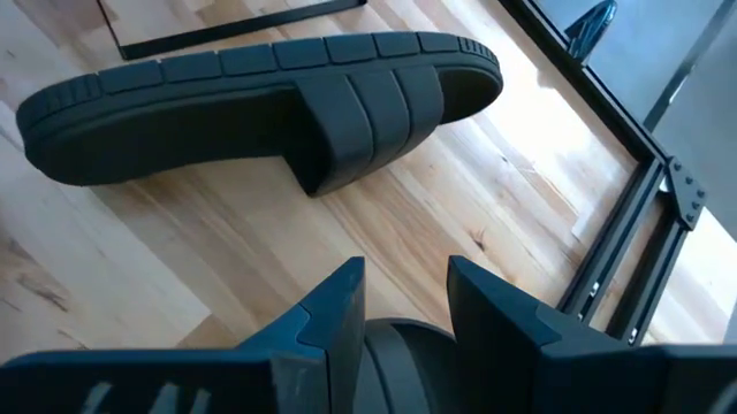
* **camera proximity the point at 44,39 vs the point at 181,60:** the point at 181,60
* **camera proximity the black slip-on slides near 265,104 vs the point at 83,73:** the black slip-on slides near 265,104
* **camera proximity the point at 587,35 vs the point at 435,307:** the point at 435,307
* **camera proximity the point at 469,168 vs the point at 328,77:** the point at 328,77
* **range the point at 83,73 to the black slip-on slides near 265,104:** 0.148 m
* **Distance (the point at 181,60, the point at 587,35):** 0.403 m
